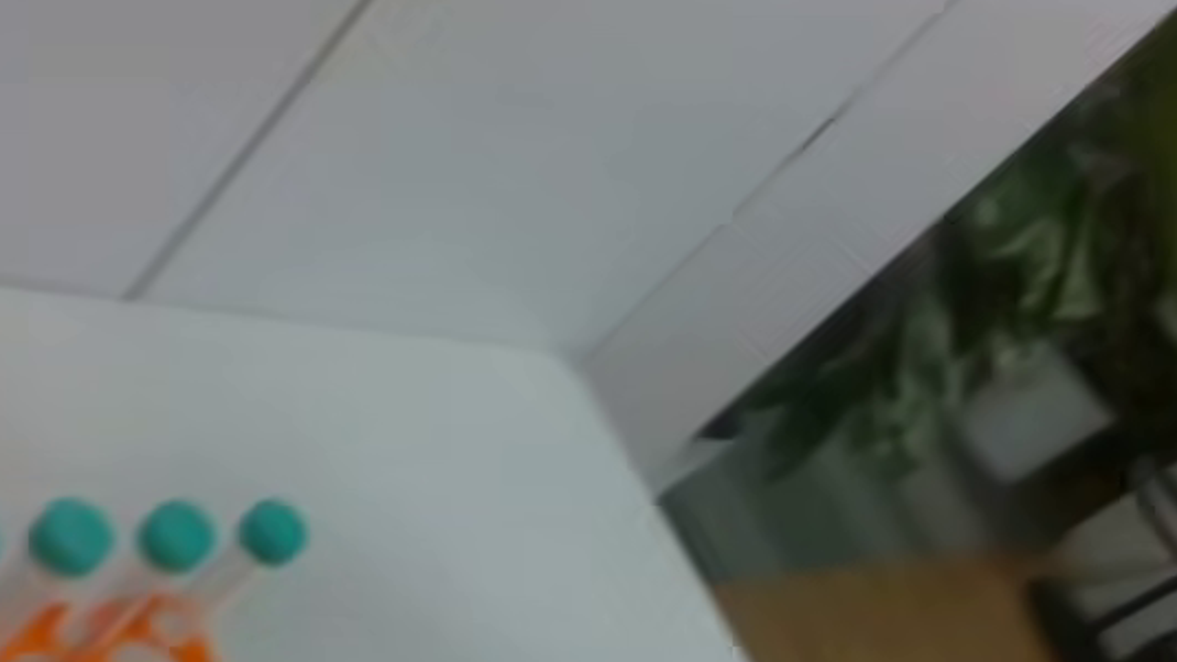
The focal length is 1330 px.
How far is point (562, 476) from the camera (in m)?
0.822
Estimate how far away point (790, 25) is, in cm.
70.9
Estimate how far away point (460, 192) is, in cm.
68.7
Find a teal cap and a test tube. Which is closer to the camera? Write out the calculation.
Teal cap: at (271, 531), depth ≈ 41.6 cm
Test tube: at (71, 535), depth ≈ 35.5 cm
Comparison: 35.5 < 41.6
Closer: test tube
